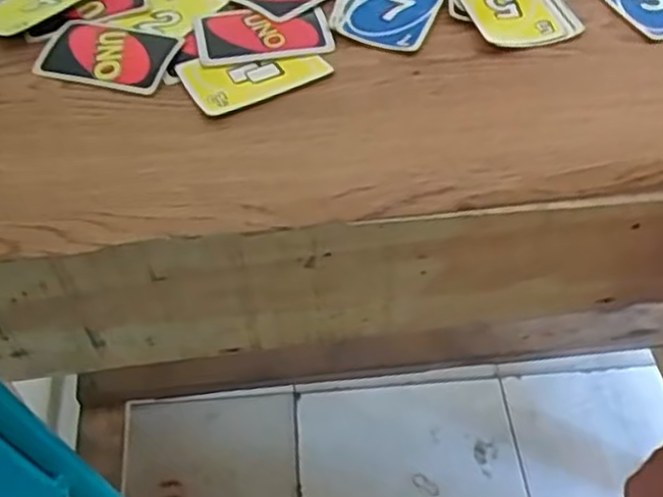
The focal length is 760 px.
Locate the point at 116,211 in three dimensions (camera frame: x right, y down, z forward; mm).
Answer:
(-114, -20, 400)

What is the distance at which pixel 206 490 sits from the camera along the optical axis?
100.2cm

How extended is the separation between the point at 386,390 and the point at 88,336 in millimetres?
676

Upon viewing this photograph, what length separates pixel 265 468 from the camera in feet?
3.329

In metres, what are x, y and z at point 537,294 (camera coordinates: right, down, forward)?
(0.134, 0.030, 0.498)

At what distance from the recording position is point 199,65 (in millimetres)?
469

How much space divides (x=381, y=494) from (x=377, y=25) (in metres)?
0.678

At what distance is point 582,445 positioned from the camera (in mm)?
1037

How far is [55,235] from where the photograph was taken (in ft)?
1.282

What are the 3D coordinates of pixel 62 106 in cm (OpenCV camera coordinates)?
(-16.2, -8.6, 45.2)

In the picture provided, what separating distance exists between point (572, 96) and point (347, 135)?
13.6 cm

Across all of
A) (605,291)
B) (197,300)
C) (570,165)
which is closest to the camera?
(570,165)

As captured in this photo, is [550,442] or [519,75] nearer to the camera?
[519,75]

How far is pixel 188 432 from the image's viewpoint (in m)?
1.058

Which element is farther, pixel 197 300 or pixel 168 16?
pixel 168 16

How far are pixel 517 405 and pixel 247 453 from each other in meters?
0.381

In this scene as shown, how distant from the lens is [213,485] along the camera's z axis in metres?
1.006

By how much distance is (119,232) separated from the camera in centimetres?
39.1

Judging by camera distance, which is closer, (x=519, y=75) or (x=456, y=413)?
(x=519, y=75)

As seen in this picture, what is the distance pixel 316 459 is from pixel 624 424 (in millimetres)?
426

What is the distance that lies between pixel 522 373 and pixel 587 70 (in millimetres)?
708

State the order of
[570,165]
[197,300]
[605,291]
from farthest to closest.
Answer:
1. [605,291]
2. [197,300]
3. [570,165]

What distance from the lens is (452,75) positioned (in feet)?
1.534
